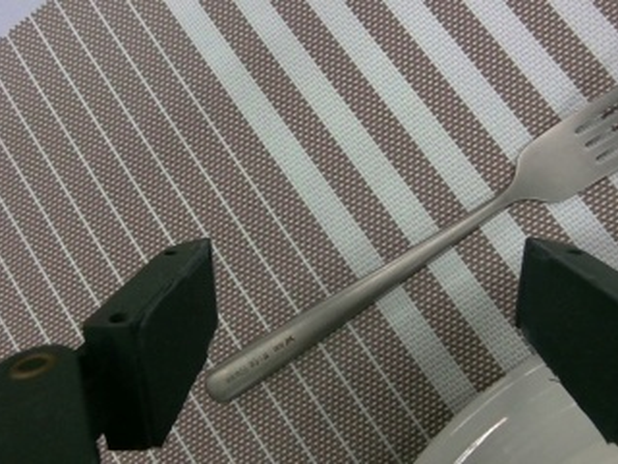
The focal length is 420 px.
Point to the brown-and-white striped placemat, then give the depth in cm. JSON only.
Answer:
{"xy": [167, 145], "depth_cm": 16.9}

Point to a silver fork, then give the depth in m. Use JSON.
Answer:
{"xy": [427, 246], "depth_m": 0.145}

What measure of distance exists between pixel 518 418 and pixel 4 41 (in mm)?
240

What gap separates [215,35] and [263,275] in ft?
0.320

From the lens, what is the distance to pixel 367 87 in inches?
6.18

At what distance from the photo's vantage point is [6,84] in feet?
0.605

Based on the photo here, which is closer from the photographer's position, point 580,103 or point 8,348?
point 580,103

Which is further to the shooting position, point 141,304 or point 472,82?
point 472,82

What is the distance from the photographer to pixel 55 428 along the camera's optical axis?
2.00 inches

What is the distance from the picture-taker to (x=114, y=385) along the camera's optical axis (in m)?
0.067

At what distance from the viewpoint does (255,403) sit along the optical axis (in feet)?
0.504

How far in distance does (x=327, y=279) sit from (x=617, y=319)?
0.100m

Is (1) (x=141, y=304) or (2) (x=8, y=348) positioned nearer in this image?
(1) (x=141, y=304)

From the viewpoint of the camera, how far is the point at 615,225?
13.7 centimetres

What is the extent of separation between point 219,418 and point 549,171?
0.486ft

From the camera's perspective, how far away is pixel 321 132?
15.8 centimetres

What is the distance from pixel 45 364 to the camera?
0.063m

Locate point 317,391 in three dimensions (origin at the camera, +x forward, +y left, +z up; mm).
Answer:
(150, -3, -57)

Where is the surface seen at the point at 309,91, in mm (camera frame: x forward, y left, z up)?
(161, -1, 54)
